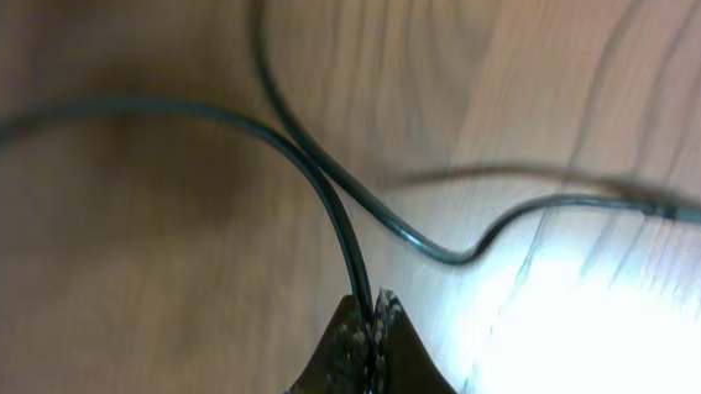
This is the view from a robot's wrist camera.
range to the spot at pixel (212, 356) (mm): 175
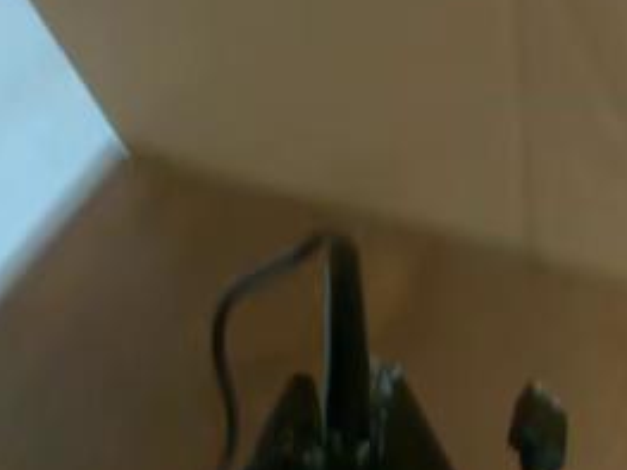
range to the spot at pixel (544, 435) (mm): 497
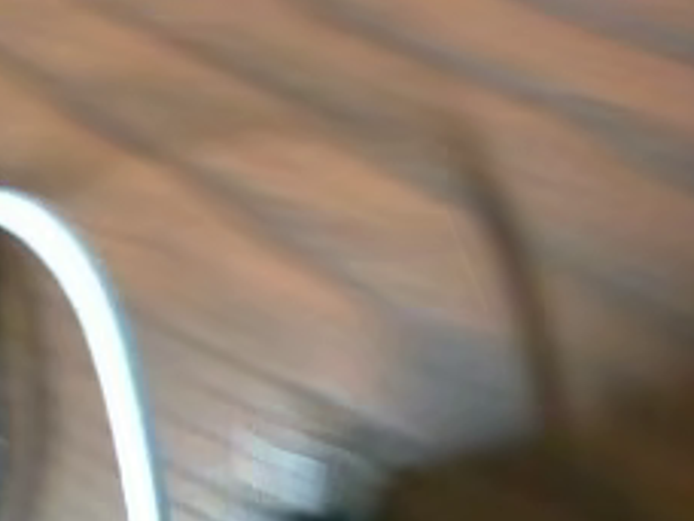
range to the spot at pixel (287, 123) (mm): 120
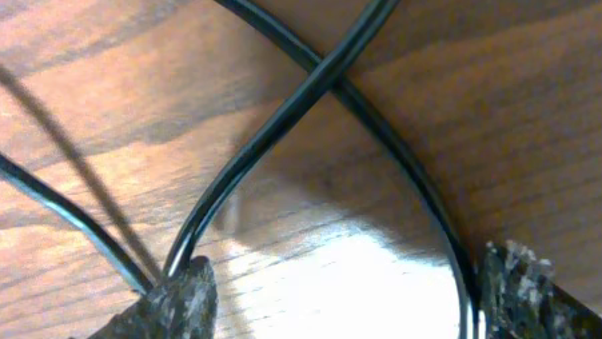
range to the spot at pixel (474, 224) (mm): 92
